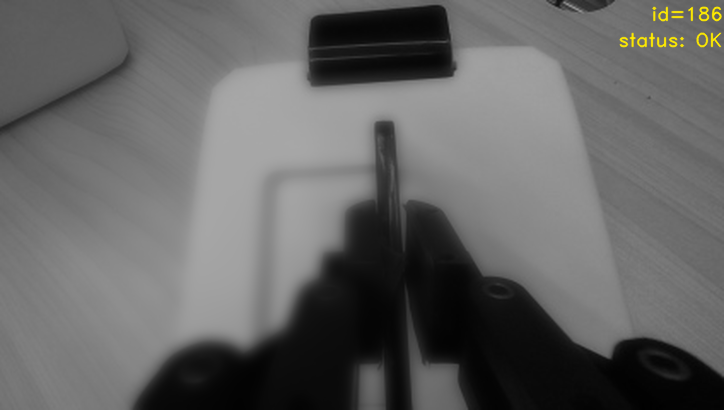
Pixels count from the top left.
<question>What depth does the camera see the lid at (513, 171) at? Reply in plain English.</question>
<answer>I'd estimate 15.8 cm.</answer>
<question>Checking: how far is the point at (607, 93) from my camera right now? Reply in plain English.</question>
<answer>It's about 19.0 cm away.</answer>
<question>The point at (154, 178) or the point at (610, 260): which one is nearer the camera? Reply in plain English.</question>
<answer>The nearer one is the point at (610, 260).</answer>
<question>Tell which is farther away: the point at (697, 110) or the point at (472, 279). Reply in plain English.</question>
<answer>I'd go with the point at (697, 110).</answer>
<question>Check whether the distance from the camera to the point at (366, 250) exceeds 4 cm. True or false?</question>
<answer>True</answer>
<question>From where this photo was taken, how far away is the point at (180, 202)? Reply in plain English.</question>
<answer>Roughly 19.4 cm from the viewpoint.</answer>
